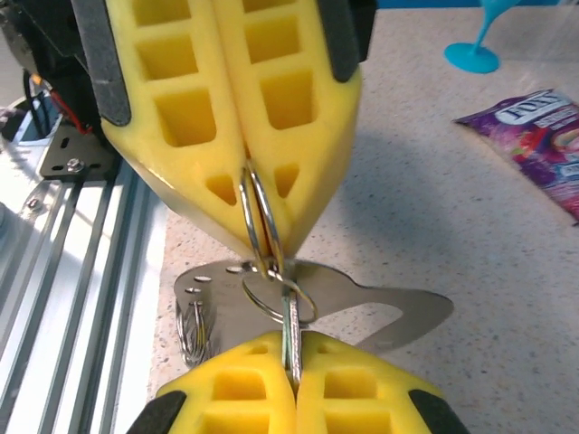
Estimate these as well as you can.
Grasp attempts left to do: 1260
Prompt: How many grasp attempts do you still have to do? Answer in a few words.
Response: 1260 grasp attempts

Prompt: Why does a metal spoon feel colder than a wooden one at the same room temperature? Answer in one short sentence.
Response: Metal conducts heat away from the hand faster than wood does.

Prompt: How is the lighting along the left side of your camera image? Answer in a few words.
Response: Very bright, with glare

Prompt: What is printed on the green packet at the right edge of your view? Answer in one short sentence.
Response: The packet at the right edge is purple, not green.

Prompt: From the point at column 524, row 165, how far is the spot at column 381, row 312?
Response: 223 mm

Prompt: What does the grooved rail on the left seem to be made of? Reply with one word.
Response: Metal

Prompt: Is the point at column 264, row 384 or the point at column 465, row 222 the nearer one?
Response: The point at column 264, row 384

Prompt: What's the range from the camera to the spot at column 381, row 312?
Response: 274 mm

